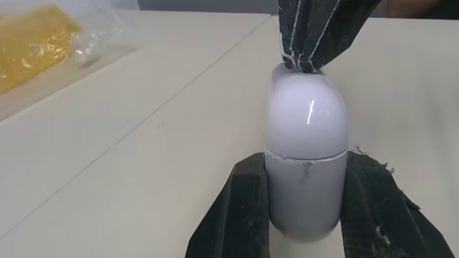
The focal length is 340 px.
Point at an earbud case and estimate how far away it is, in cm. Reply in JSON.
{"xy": [306, 163], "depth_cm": 7.3}
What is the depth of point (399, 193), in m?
0.07
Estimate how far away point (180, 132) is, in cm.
29.7
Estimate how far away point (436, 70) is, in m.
0.38
